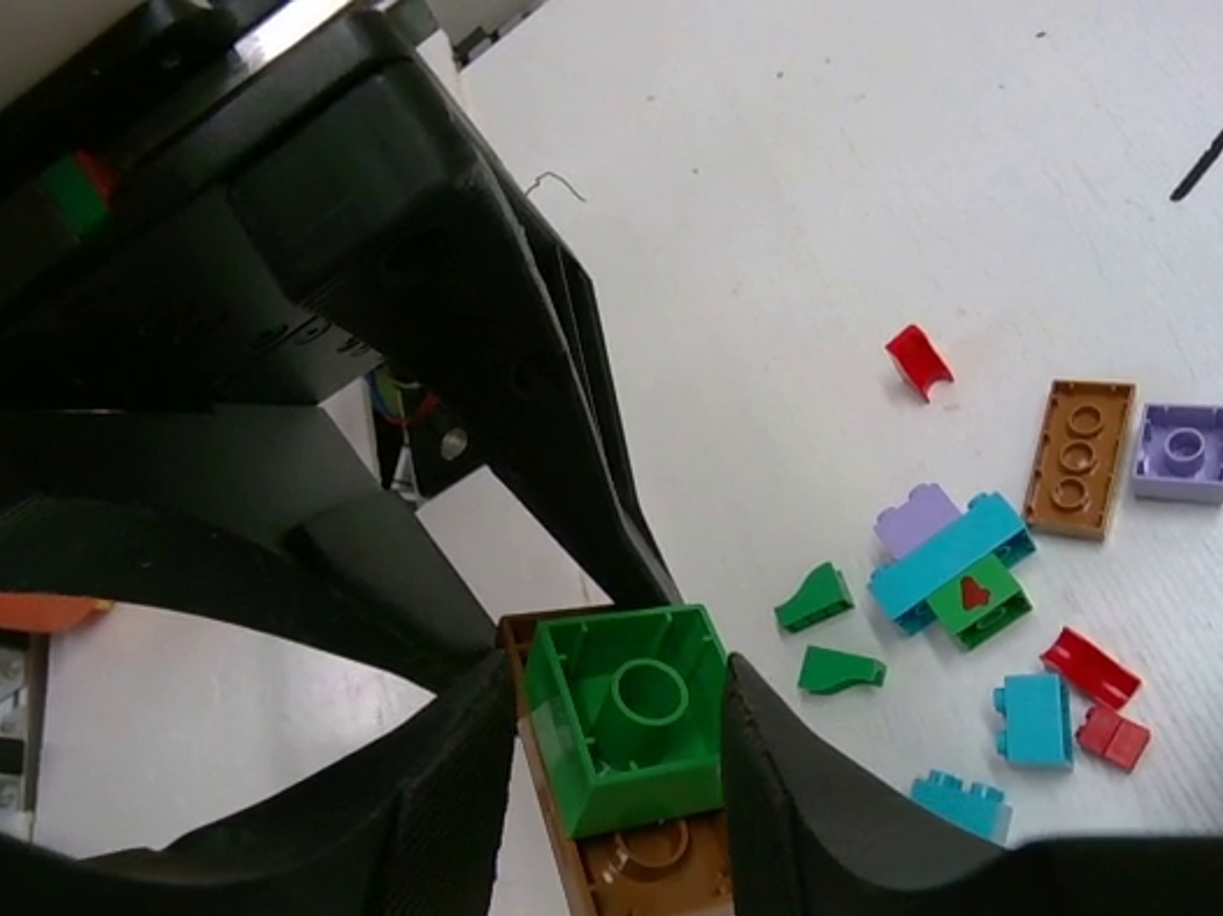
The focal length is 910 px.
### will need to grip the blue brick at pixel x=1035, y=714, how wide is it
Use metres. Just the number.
0.024

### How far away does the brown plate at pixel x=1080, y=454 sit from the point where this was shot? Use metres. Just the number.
0.371

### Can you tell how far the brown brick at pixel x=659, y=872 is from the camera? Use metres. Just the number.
0.150

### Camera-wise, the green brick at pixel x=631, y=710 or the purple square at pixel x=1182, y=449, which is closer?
green brick

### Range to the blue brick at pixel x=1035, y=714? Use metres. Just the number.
0.329

